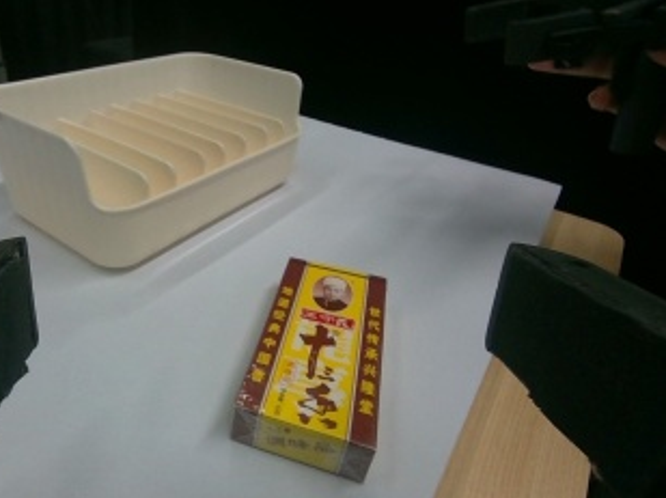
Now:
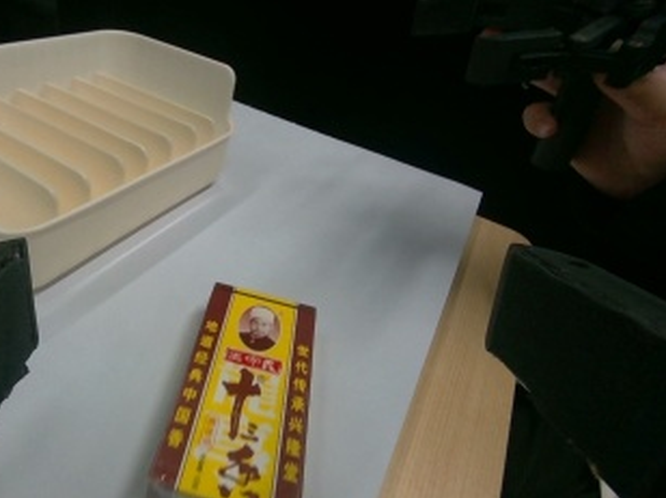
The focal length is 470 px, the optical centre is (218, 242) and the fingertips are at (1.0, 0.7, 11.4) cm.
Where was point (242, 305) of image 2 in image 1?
[315, 275]
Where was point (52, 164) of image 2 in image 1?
[144, 157]
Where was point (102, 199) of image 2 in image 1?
[186, 186]
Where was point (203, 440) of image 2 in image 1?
[283, 378]
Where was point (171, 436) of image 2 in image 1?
[254, 373]
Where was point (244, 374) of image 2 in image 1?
[319, 328]
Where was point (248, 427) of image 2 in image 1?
[325, 370]
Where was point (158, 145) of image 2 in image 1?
[234, 142]
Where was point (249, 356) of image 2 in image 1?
[323, 315]
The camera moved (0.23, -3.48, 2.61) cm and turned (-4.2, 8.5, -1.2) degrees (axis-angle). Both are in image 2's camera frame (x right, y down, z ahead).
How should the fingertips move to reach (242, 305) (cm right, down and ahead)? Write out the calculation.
Same point in image 1: (315, 275)
Lens distortion: small
Corrected for the turn = (315, 275) rotated by (4.2, -8.5, 1.2) degrees = (243, 241)
Parallax in y = 241 − 305 = -64 px
Pixels from centre = 241 − 242 = -1 px
Depth = (focal length × move down − pixels from centre × move ahead) / parallax = (470 × (-3.48) − (-1) × 2.61) / (-64) = (-1635.6 − (-2.61)) / (-64) = -1632.99 / (-64) = 25.5 cm
Right of the camera = (x − centre x) × depth / focal length = (242 − 218) × 25.5 / 470 = 1.3 cm
Down from the camera = (y − centre y) × depth / focal length = (305 − 242) × 25.5 / 470 = 3.4 cm
Offset = (right, down, depth) − fingertips = (1.3, 3.4, 25.5) − (1.0, 0.7, 11.4) = (0.3, 2.7, 14.1) cm
Between the fingers? no
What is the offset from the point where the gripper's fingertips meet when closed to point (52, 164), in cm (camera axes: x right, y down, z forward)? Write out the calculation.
Same point in image 1: (144, 157)
Lens distortion: small
Corrected for the turn = (144, 157) rotated by (4.2, -8.5, 1.2) degrees = (71, 115)
Parallax in y = 115 − 164 = -49 px
Pixels from centre = 115 − 242 = -127 px
Depth = (focal length × move down − pixels from centre × move ahead) / parallax = (470 × (-3.48) − (-127) × 2.61) / (-49) = (-1635.6 − (-331.47)) / (-49) = -1304.13 / (-49) = 26.6 cm
Right of the camera = (x − centre x) × depth / focal length = (52 − 218) × 26.6 / 470 = -9.4 cm
Down from the camera = (y − centre y) × depth / focal length = (164 − 242) × 26.6 / 470 = -4.4 cm
Offset = (right, down, depth) − fingertips = (-9.4, -4.4, 26.6) − (1.0, 0.7, 11.4) = (-10.4, -5.1, 15.2) cm
Between the fingers? no
